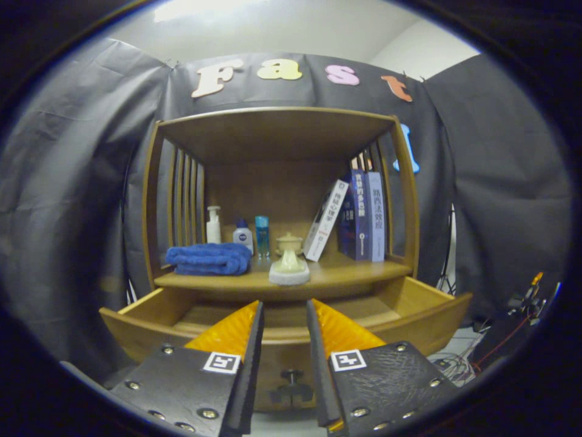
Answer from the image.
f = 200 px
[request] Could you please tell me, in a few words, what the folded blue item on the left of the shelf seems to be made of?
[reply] Soft, fluffy fabric
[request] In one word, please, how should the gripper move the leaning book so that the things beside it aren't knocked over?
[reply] Carefully
[request] So how far away from us is the point at <406, 183> in this picture in inches?
[reply] 14.2in
[request] Work out how far the wooden cabinet at <406, 200> is from the camera's viewpoint. [inches]
[reply] 14.4in
[request] Which is closest to the camera between the point at <271, 145> and the point at <406, 207>?
[reply] the point at <406, 207>
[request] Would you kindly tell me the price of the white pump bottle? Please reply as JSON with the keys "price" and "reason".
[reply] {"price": null, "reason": "The price can't be told from the photo."}
